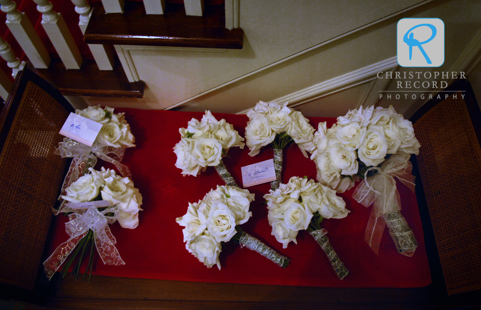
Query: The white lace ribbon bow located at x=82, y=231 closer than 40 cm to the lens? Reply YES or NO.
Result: NO
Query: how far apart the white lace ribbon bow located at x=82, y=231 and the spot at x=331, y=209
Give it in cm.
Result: 64.5 cm
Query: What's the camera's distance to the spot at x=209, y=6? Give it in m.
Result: 0.970 m
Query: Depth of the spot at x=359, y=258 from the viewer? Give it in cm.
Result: 90.3 cm
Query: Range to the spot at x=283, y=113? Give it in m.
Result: 0.975 m
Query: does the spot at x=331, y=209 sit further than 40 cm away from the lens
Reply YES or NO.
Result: YES
